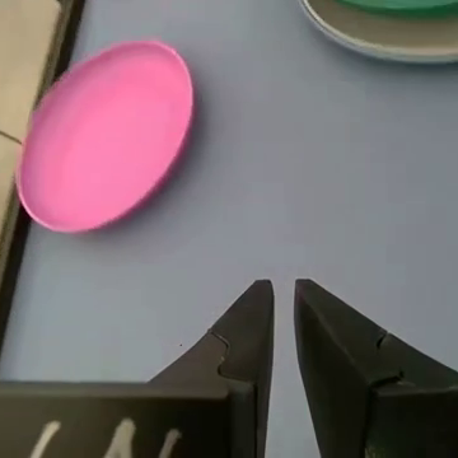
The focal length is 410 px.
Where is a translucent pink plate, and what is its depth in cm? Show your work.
Position in the image: (111, 118)
Edges: (31, 216), (179, 54)
Size in pixels = √((179 - 31)² + (216 - 54)²) = 219 px
Real size ≈ 19.9 cm
Distance = focal length × real size / size in pixels = 410 × 19.9 / 219 = 37.3 cm
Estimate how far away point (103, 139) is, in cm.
39.9
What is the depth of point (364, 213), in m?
0.269
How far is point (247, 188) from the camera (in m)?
0.313
